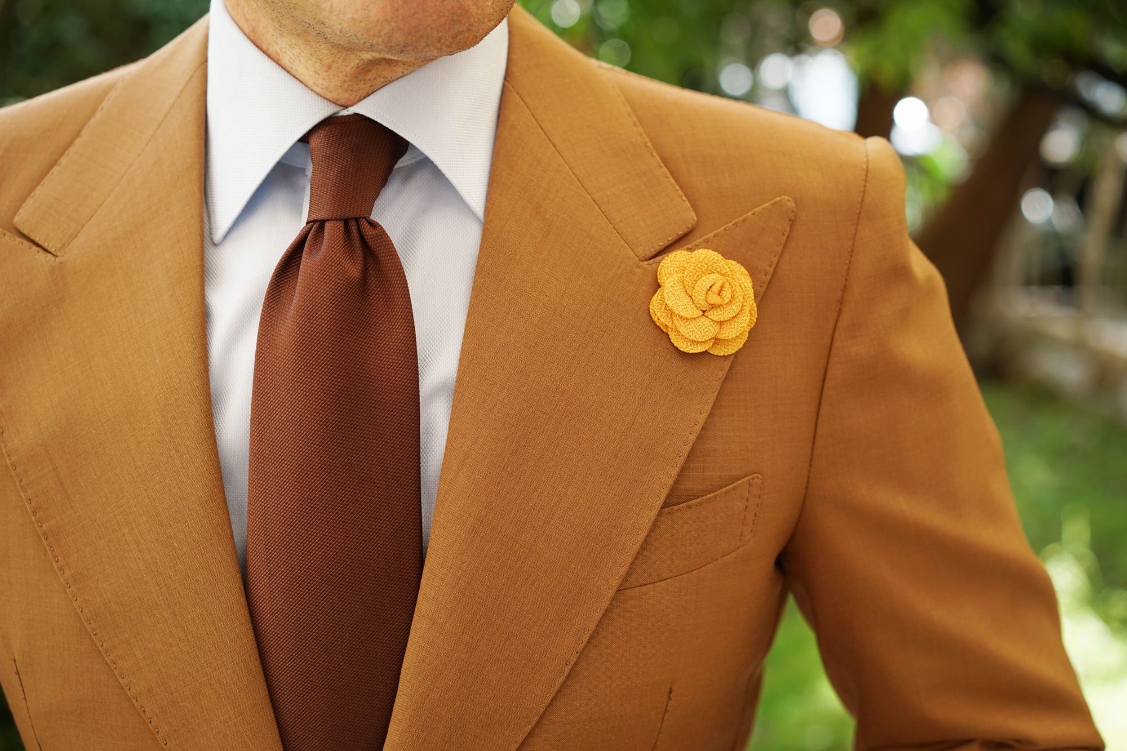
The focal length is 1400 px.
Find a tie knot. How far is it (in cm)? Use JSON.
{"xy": [349, 166], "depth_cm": 65.3}
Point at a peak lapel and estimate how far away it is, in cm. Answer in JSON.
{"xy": [554, 404], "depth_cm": 63.5}
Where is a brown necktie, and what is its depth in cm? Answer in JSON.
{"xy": [337, 458], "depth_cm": 62.6}
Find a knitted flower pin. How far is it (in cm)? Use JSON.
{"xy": [703, 301], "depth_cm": 64.2}
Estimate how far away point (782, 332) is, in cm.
66.2
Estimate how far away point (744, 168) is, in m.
0.678
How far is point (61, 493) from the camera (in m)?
0.628
